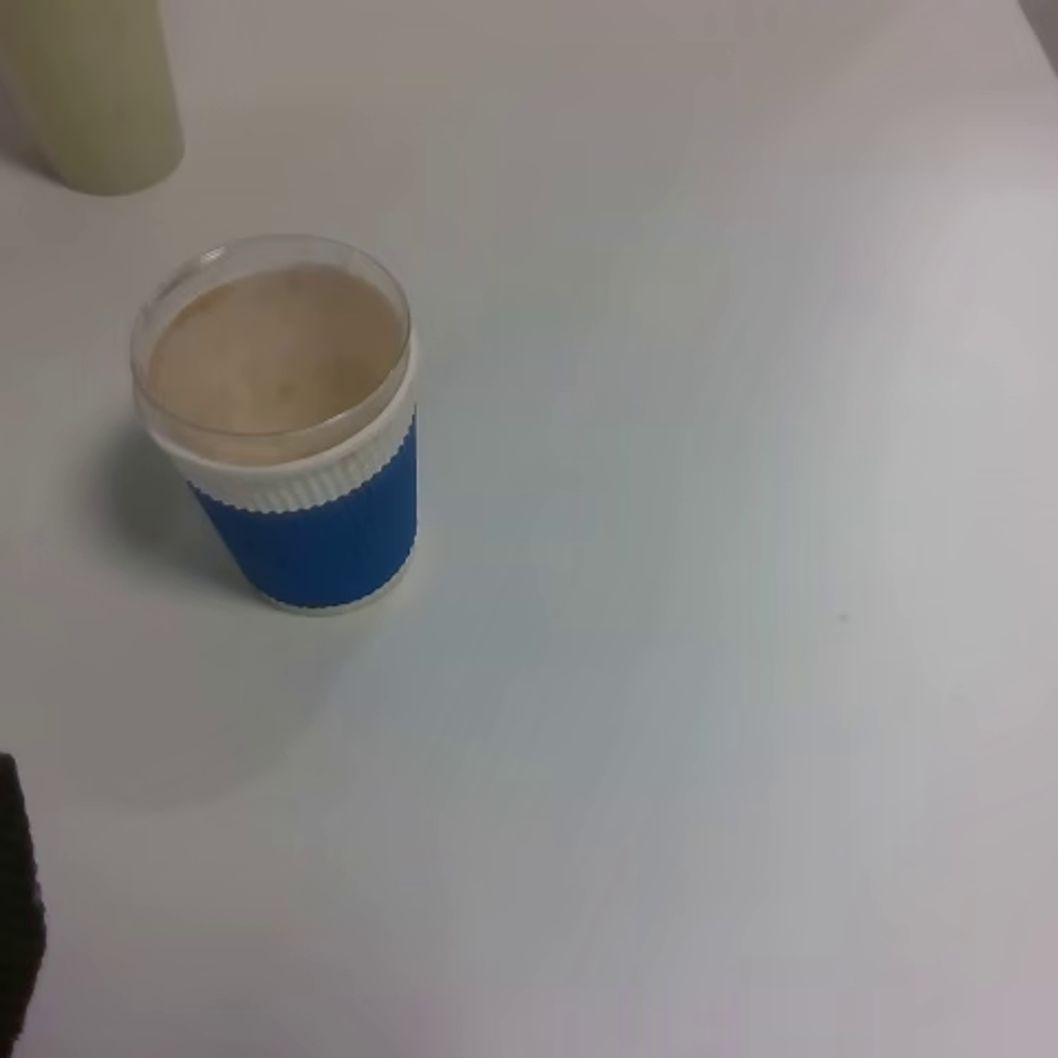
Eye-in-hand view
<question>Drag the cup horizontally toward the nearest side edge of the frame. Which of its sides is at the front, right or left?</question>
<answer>Left.</answer>
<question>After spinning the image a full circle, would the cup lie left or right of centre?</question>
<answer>Left.</answer>
